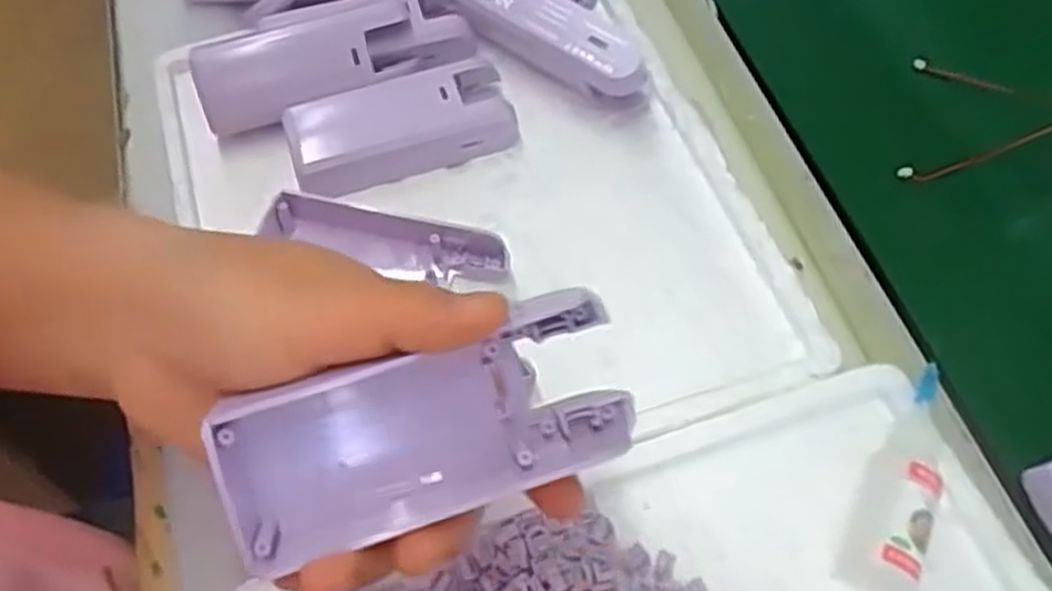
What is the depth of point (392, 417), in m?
0.22
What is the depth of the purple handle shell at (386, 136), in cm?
40.6
